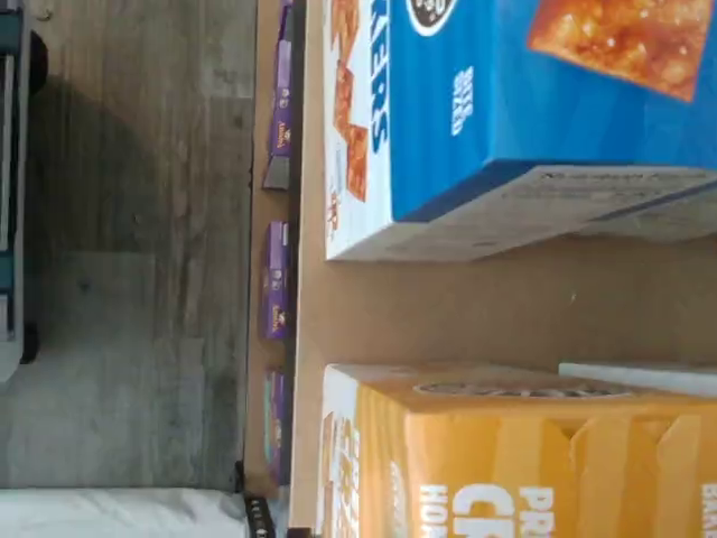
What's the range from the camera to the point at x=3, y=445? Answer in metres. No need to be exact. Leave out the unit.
0.95
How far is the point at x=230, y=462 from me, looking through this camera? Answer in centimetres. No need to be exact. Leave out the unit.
101
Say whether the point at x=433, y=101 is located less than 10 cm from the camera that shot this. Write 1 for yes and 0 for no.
0
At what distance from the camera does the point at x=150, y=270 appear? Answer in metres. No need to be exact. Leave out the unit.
1.01
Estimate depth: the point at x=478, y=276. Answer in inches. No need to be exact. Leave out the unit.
14
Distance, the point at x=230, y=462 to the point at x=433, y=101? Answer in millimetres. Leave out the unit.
929
